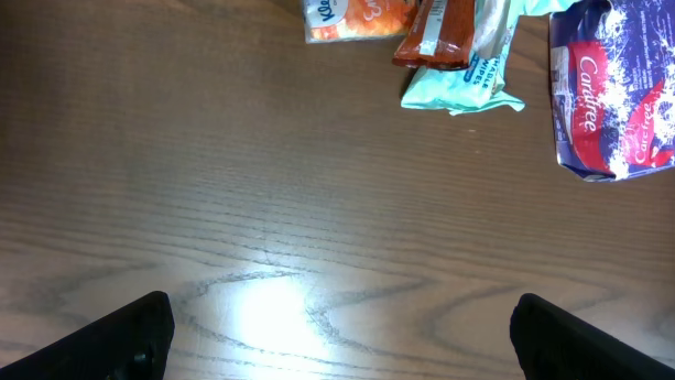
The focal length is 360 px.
Give me the range from the camera to the spot at pixel (504, 190). [centimetres]

Approximately 29.5 centimetres

What's the z-distance of the spot at pixel (500, 348) from the camera? [centimetres]

Approximately 32.6 centimetres

Camera distance of the spot at pixel (260, 122)? [centimetres]

Approximately 25.9 centimetres

From the viewpoint of this shot, is the spot at pixel (241, 120) under 50 centimetres away? Answer yes or no.

Yes

distance from camera to the spot at pixel (559, 319)? [centimetres]

Approximately 7.7 centimetres

Please tell me the depth of the spot at pixel (651, 307) as seen from the camera. [centimetres]

Approximately 34.0 centimetres

